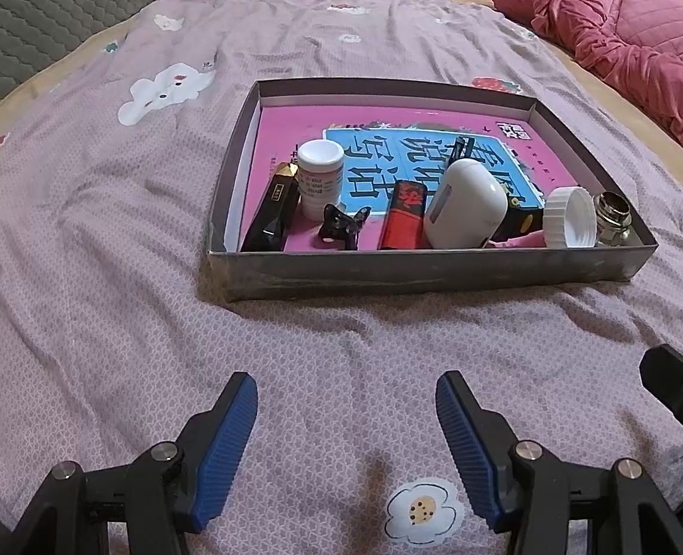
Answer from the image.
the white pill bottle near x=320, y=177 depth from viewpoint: 0.199 meters.
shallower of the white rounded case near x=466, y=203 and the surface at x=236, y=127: The white rounded case near x=466, y=203.
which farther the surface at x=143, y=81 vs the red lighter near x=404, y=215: The surface at x=143, y=81.
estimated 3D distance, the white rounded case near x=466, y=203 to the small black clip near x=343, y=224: 0.070 meters.
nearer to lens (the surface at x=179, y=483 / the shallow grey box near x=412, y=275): The surface at x=179, y=483.
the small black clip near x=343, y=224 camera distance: 0.209 meters.
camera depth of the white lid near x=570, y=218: 0.191 meters.
